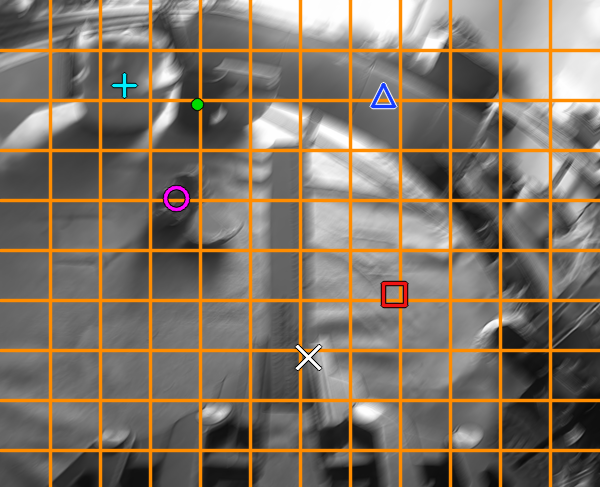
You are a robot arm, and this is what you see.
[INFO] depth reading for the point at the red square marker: 38.1 centimeters
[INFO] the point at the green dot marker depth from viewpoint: 50.9 centimeters
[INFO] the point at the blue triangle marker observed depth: 148.4 centimeters
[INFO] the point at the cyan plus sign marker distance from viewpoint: 40.6 centimeters
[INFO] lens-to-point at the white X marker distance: 10.1 centimeters
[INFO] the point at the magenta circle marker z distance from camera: 32.7 centimeters
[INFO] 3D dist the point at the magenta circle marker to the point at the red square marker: 27.1 centimeters
